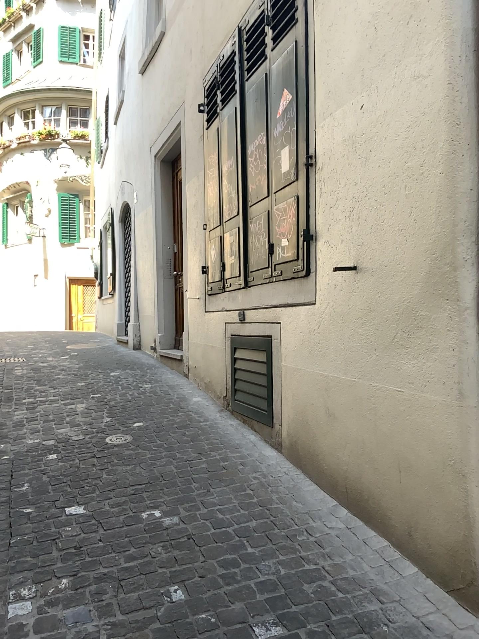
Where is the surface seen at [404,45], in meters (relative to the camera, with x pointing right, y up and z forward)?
(0.69, 1.14, 2.24)

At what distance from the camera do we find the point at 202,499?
2.89 metres

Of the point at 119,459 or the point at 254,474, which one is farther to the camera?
the point at 119,459

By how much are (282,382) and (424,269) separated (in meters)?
1.56

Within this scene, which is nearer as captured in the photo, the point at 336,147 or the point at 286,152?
the point at 336,147

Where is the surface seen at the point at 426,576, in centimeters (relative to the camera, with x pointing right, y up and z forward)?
(77, -107, 221)

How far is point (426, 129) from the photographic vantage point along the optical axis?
6.97 feet

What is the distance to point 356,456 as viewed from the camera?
2686 millimetres

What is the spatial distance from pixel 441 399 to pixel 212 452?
1.88 meters

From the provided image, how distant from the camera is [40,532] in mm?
2562

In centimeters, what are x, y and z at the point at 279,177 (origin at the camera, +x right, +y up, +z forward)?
(25, 91, 348)

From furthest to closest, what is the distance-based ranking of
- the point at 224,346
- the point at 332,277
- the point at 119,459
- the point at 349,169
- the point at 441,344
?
1. the point at 224,346
2. the point at 119,459
3. the point at 332,277
4. the point at 349,169
5. the point at 441,344

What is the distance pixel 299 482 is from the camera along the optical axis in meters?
3.11

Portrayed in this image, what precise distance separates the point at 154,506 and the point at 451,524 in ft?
4.88

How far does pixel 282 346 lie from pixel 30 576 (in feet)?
6.38

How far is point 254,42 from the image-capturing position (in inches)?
159

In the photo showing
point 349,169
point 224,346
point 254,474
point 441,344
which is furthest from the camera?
point 224,346

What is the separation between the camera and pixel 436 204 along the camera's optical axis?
208cm

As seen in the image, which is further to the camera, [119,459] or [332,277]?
[119,459]

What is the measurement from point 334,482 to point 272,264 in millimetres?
1472

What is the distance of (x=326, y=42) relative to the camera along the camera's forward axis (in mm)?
2848

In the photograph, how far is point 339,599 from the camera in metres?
2.08

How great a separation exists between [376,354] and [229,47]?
10.3 feet
